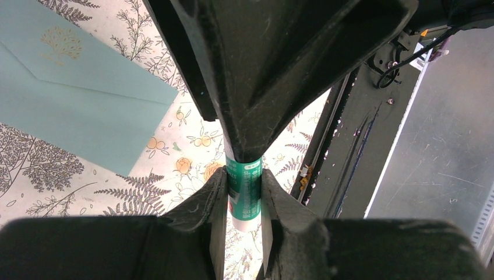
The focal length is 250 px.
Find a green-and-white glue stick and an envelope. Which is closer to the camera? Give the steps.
Green-and-white glue stick: pixel (244, 172), depth: about 12.2 cm
Envelope: pixel (83, 99), depth: about 24.4 cm
Depths: 12.2 < 24.4
Closer: green-and-white glue stick
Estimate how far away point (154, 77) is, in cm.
26.3
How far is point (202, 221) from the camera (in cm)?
7.2
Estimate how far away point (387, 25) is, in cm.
7.3
